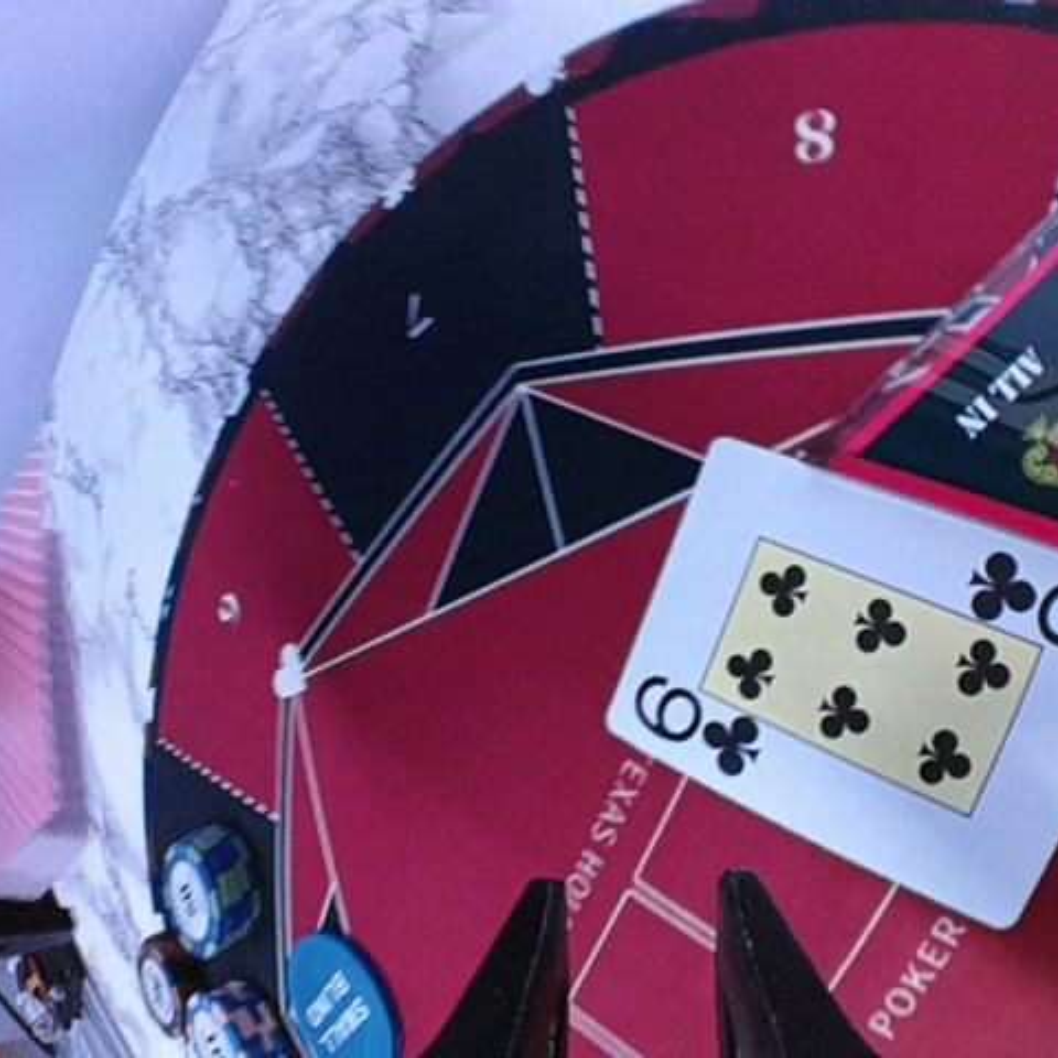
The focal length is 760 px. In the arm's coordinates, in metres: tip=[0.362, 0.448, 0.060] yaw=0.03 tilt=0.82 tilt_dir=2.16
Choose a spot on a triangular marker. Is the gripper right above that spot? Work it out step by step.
Triangular marker: at (1008, 435)
Where the gripper would land: (760, 845)
Gap right in the image ≈ 0.050 m
Gap up in the image ≈ 0.070 m
Image right, in the arm's axes = (cos(yaw), sin(yaw)) = (cos(0.03), sin(0.03)) = (1.000, 0.030)
Image up, in the arm's axes = (-sin(yaw), cos(yaw)) = (-0.030, 1.000)
Move = gap right × image right + gap up × image up = 0.050 × (1.000, 0.030) + 0.070 × (-0.030, 1.000) = (0.048, 0.072) m
New position = tip + move = (0.362, 0.448) + (0.048, 0.072) = (0.410, 0.520) m
Length of the move = √(0.048² + 0.072²) = 0.087 m
Lined up (within 0.02 m)? 0.087 ≥ 0.02, so no
